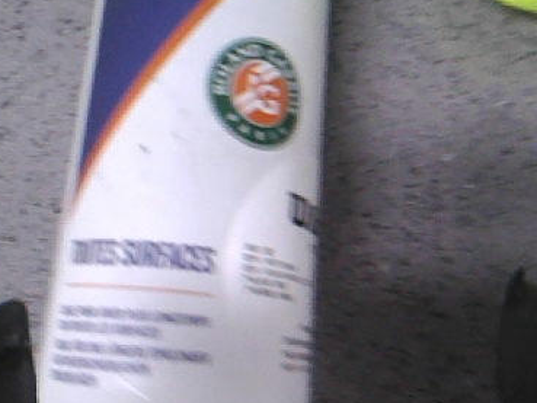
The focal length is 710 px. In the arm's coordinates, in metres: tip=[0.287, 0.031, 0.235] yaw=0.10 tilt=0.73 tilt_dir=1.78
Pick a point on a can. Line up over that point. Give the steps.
Can: at (175, 365)
Spot straight below the gripper: (296, 373)
Gap right in the picture ≈ -0.027 m
Gap up in the picture ≈ 0.002 m
Picture right, in the arm's axes = (cos(yaw), sin(yaw)) = (cos(0.10), sin(0.10)) = (0.995, 0.100)
Picture up, in the arm's axes = (-sin(yaw), cos(yaw)) = (-0.100, 0.995)
Move = gap right · picture right + gap up · picture up = -0.027 · (0.995, 0.100) + 0.002 · (-0.100, 0.995) = (-0.027, -0.001) m
New position = tip + move = (0.287, 0.031) + (-0.027, -0.001) = (0.260, 0.030) m
Distance to move = √((-0.027)² + (-0.001)²) = 0.027 m
Lined up already (within 0.02 m)? 0.027 ≥ 0.02, so no
